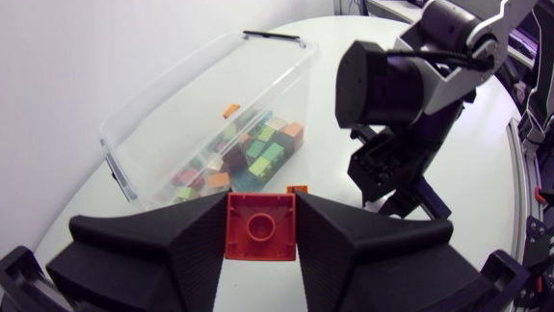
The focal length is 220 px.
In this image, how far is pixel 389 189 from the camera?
20.6 cm

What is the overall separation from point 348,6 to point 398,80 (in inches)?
36.07

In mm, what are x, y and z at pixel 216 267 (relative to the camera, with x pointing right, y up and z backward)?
(-24, -47, -80)

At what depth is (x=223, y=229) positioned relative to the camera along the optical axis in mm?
92

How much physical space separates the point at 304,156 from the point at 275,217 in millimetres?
273

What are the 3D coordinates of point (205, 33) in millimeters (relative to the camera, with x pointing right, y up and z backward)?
(-216, 376, -569)

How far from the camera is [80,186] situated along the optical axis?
1.315ft

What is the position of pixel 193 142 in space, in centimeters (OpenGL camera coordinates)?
(-14.5, 2.3, -35.8)

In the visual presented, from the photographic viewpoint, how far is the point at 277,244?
9.9 centimetres

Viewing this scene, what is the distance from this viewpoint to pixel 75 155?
370 mm

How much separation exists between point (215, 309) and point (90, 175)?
0.477 metres

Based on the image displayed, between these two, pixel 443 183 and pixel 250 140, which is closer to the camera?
pixel 250 140

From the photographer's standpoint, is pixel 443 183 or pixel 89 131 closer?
pixel 443 183

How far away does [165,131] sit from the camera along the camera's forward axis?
30.9 cm

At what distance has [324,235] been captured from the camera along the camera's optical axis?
2.52 inches

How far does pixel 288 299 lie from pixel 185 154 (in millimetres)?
281

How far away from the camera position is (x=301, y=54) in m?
0.284

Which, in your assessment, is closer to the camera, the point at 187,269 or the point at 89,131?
the point at 187,269

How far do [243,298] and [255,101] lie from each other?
0.245 m

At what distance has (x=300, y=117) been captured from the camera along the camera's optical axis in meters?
0.325

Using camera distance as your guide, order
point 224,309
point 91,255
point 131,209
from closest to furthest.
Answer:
point 91,255 < point 224,309 < point 131,209

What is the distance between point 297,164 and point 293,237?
26.8 cm

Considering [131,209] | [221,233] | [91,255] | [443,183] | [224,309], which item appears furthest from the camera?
[131,209]
